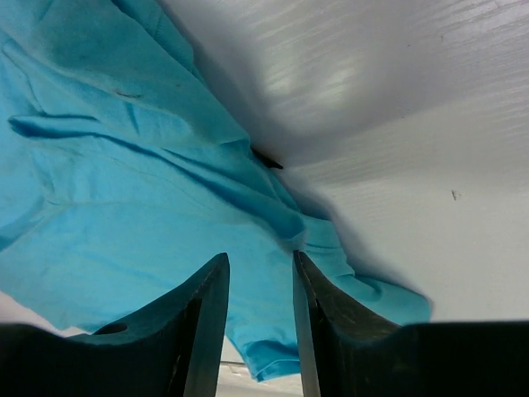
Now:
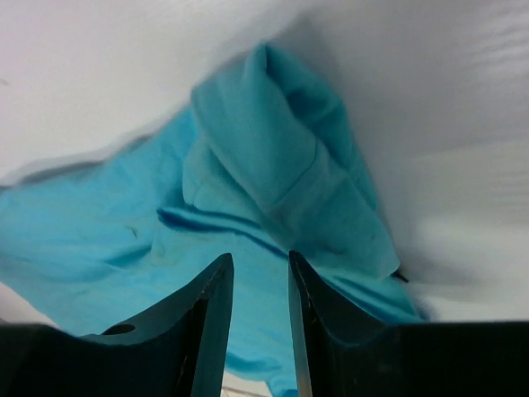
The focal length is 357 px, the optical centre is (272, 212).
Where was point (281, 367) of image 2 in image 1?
[235, 318]
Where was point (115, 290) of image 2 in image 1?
[66, 260]
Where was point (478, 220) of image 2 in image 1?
[307, 65]
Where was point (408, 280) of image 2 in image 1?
[282, 166]
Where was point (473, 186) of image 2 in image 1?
[282, 19]
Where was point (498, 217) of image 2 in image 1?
[322, 55]
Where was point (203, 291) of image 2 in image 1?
on the gripper
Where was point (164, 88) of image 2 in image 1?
out of view
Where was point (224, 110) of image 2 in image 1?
out of view
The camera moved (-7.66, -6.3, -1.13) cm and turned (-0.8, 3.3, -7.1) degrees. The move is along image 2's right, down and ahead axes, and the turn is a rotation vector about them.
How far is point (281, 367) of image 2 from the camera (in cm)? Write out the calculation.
Same point in image 1: (235, 318)
Lens distortion: small
With the camera's turn undone = (235, 318) rotated by (0.8, -3.3, 7.1) degrees = (202, 307)
Parallax in x = 202 − 281 = -79 px
Pixels from centre = 202 − 272 = -70 px
Depth = (focal length × move right − pixels from centre × move ahead) / parallax = (357 × (-7.66) − (-70) × (-1.13)) / (-79) = (-2734.62 − 79.1) / (-79) = -2813.72 / (-79) = 35.6 cm
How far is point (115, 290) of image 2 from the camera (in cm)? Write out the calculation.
Same point in image 1: (66, 260)
Lens distortion: small
With the camera's turn undone = (66, 260) rotated by (0.8, -3.3, 7.1) degrees = (34, 229)
Parallax in x = 34 − 115 = -81 px
Pixels from centre = 34 − 272 = -238 px
Depth = (focal length × move right − pixels from centre × move ahead) / parallax = (357 × (-7.66) − (-238) × (-1.13)) / (-81) = (-2734.62 − 268.94) / (-81) = -3003.56 / (-81) = 37.1 cm
